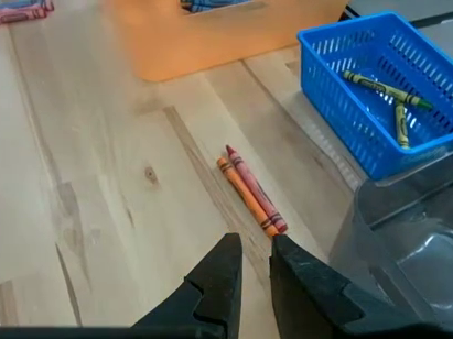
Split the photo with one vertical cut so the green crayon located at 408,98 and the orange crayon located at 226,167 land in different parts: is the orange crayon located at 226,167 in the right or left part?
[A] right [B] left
B
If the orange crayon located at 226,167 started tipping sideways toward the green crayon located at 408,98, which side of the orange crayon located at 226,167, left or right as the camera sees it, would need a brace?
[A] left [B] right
B
